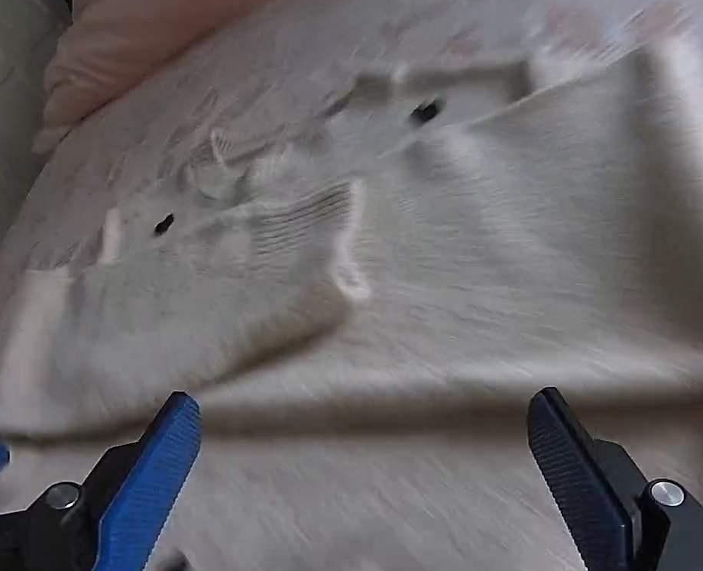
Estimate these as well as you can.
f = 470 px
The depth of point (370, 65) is 38.3 cm.
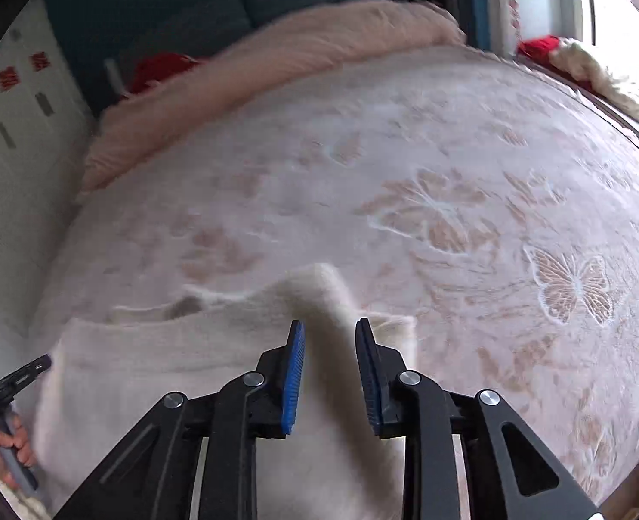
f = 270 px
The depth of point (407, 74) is 59.9 cm.
